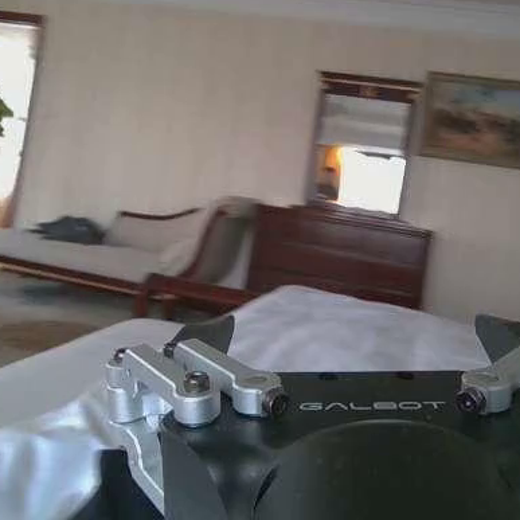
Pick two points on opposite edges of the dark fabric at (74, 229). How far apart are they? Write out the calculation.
Physical size ≈ 45.5 cm
Endpoints: (37, 225), (104, 233)
Size in pixels = √((104 − 37)² + (233 − 225)²) = 67 px
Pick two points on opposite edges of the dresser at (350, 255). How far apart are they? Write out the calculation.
Physical size ≈ 107.1 cm
Endpoints: (252, 245), (426, 264)
Size in pixels = √((426 − 252)² + (264 − 245)²) = 175 px
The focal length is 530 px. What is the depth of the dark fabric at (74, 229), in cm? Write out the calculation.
Distance = focal length × physical size / size in pixels = 530 × 45.5 / 67 = 359.9 cm
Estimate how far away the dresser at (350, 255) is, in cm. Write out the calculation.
Distance = focal length × physical size / size in pixels = 530 × 107.1 / 175 = 324.4 cm
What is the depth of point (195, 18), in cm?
384.0
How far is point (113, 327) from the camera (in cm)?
163.4
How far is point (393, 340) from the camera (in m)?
1.289
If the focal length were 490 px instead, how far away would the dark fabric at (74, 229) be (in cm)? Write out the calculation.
Distance = focal length × physical size / size in pixels = 490 × 45.5 / 67 = 332.8 cm
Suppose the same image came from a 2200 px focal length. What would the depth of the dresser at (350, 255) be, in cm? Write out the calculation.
Distance = focal length × physical size / size in pixels = 2200 × 107.1 / 175 = 1346.4 cm
